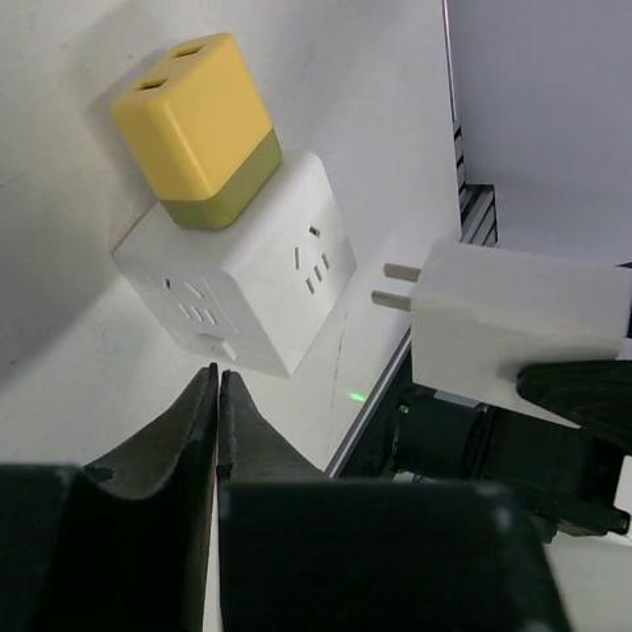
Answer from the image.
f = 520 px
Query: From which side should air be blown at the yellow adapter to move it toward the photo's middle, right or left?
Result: left
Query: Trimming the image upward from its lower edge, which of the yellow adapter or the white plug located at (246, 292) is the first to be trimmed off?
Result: the white plug
